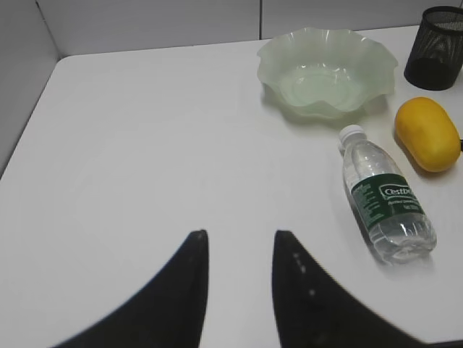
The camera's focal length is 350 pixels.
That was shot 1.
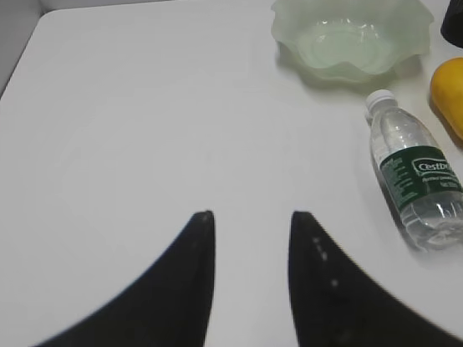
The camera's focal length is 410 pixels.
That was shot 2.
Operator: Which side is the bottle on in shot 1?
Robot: Right.
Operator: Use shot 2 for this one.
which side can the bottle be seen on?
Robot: Right.
